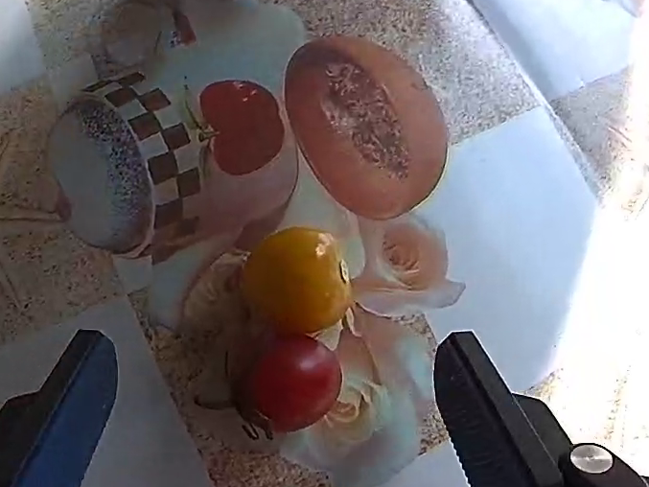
<question>Is the yellow tomato at (296,280)'s width bigger than 4.4 cm? True or false?</question>
<answer>false</answer>
<question>Please compute the straight-line distance between the red tomato at (292,381) and the yellow tomato at (296,280).</question>
<answer>2.1 cm</answer>
